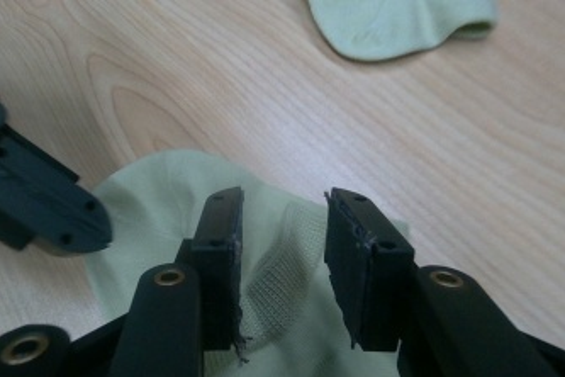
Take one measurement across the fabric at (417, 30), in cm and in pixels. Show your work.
Actual size ≈ 7.8 cm
Endpoints: (321, 30), (489, 30)
Size in the image = 489 - 321 = 168 px
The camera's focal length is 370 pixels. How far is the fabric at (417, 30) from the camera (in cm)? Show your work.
Depth = focal length × actual size / size in the image = 370 × 7.8 / 168 = 17.2 cm
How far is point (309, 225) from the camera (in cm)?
12.0
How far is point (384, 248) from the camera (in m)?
0.071
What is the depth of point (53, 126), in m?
0.167
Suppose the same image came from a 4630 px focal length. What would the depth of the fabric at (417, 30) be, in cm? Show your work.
Depth = focal length × actual size / size in the image = 4630 × 7.8 / 168 = 215.0 cm
